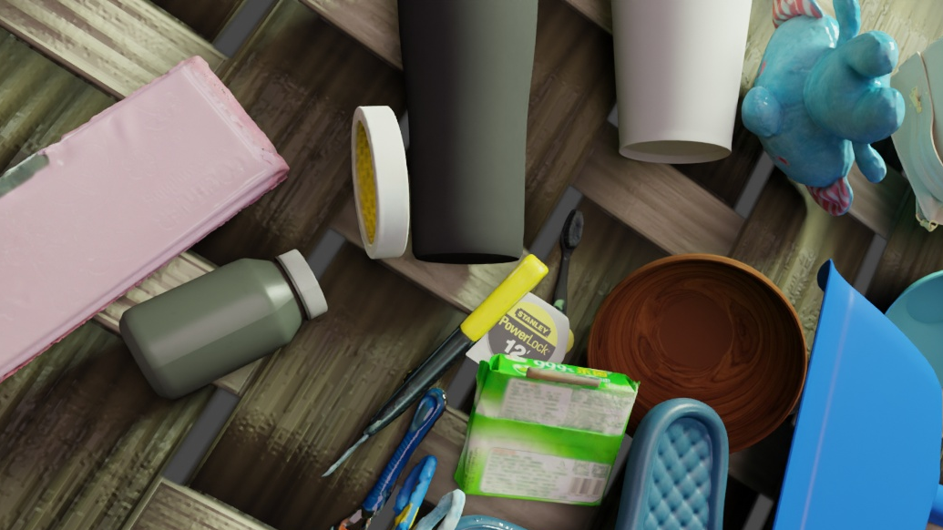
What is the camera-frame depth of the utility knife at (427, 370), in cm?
54.6
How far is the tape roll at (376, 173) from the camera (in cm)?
52.5
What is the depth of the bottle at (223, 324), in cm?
50.2
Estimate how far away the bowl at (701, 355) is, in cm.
59.4
